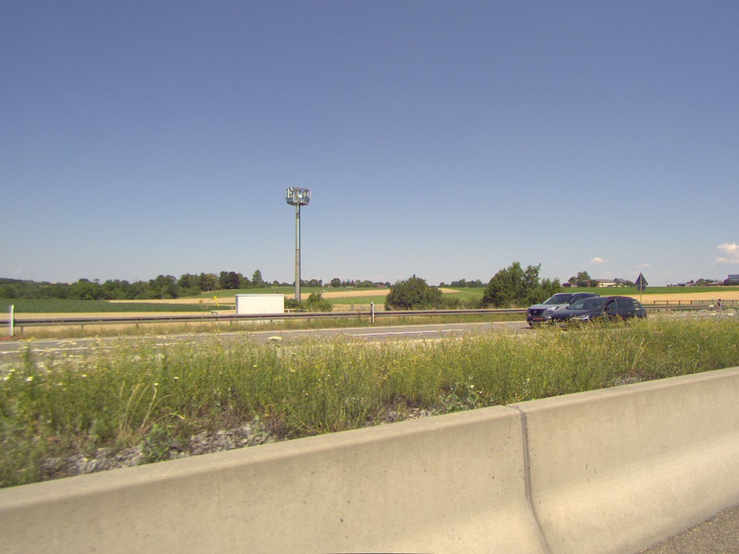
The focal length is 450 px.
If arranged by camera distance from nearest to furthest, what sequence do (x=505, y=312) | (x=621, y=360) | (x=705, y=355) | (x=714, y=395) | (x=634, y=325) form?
(x=714, y=395) < (x=621, y=360) < (x=705, y=355) < (x=634, y=325) < (x=505, y=312)

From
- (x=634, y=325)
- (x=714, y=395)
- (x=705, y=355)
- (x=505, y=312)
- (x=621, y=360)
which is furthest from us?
(x=505, y=312)

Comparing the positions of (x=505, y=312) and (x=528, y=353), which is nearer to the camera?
(x=528, y=353)

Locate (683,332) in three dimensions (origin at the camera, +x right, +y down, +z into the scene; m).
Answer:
(4.21, 0.72, 5.98)

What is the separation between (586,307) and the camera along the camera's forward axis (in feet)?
56.1

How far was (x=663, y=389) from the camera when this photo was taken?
311cm

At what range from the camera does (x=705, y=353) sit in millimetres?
5528

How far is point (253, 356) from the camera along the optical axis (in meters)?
3.99

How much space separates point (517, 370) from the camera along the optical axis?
11.6ft

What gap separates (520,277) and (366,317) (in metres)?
40.5

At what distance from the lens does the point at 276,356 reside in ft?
11.7

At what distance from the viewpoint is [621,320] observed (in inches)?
284

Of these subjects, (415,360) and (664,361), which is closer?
(415,360)

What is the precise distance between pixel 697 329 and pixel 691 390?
3125 mm

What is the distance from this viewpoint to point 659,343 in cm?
586

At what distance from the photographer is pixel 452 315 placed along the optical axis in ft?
92.4

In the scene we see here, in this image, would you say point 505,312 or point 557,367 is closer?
point 557,367

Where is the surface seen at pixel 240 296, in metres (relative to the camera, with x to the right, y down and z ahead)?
(-6.83, 0.97, 24.34)

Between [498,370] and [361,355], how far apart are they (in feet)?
3.65

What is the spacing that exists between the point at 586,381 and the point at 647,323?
2855mm

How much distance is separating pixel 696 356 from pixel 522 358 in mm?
3317

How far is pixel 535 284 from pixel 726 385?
186 ft

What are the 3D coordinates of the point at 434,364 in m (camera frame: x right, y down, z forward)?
(0.60, 0.77, 4.14)
